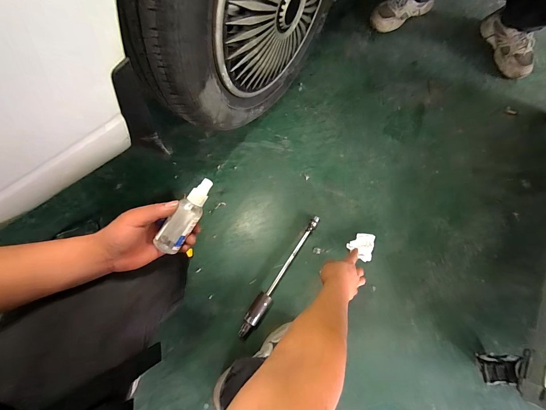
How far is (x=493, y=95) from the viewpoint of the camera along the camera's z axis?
88.3cm

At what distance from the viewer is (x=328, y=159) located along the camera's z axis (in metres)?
0.823

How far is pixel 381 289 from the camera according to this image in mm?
716

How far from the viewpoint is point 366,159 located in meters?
0.818

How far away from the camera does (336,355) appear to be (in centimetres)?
32.0

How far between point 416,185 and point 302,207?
360 mm

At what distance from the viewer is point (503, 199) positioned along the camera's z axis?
778 millimetres

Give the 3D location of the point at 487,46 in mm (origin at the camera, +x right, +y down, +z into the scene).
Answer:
(762, -561, 919)

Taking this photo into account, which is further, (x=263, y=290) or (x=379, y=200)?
(x=379, y=200)

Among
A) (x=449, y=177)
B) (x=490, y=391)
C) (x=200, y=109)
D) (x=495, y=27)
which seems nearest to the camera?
(x=200, y=109)

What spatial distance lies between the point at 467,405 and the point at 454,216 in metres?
0.477

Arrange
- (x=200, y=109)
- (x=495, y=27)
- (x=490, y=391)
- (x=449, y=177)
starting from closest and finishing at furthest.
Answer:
(x=200, y=109) < (x=490, y=391) < (x=449, y=177) < (x=495, y=27)

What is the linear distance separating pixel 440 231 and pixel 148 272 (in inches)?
29.94

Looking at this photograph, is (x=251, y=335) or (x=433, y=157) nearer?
(x=251, y=335)

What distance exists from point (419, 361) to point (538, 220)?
53.0cm

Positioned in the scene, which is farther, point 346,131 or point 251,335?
point 346,131

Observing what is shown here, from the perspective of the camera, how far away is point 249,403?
0.241 m

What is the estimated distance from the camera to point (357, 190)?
31.43 inches

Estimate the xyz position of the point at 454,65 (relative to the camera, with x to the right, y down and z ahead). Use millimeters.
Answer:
(636, -489, 911)

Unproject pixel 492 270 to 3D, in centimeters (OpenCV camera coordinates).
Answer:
(59.9, 17.8, 70.6)

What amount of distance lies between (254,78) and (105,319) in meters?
0.587

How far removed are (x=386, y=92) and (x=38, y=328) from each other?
104.6cm

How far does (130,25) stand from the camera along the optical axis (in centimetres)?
39.4
